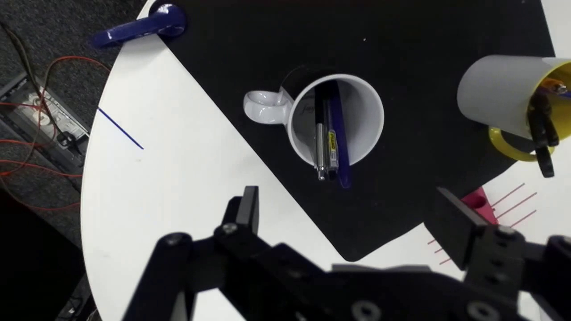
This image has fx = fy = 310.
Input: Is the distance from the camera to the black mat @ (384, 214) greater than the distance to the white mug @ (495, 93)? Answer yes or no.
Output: Yes
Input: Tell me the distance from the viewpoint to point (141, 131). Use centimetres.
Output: Somewhere near 35.5 cm.
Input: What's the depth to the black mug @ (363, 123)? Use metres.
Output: Estimated at 0.310 m.
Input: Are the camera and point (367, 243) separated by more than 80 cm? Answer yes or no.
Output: No
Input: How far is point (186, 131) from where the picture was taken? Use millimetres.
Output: 362 mm or so.
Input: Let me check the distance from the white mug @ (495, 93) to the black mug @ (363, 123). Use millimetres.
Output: That's roughly 150 mm.
